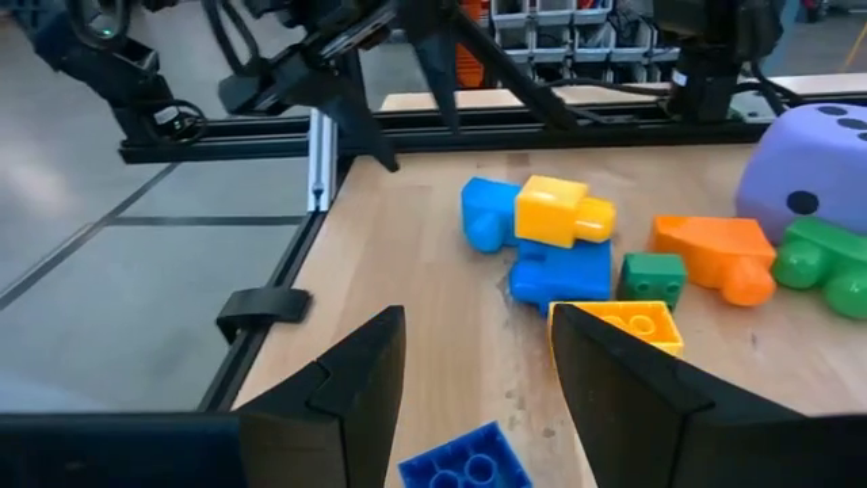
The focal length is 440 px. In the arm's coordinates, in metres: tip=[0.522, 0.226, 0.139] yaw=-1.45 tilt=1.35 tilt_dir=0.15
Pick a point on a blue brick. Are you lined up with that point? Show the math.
Blue brick: pixel (470, 462)
Going straight down, the gripper lands: below the picture
Error right in the picture: about -0.009 m
Error up in the picture: about 0.022 m
Picture right, in the arm's axes = (cos(yaw), sin(yaw)) = (cos(-1.45), sin(-1.45)) = (0.121, -0.993)
Picture up, in the arm's axes = (-sin(yaw), cos(yaw)) = (0.993, 0.121)
Move = error right * picture right + error up * picture up = -0.009 * (0.121, -0.993) + 0.022 * (0.993, 0.121) = (0.021, 0.012) m
Target = tip + move = (0.522, 0.226) + (0.021, 0.012) = (0.543, 0.238) m
Distance to move = sqrt(0.021^2 + 0.012^2) = 0.024 m
Lined up (within 0.02 m)? 0.024 >= 0.02, so no
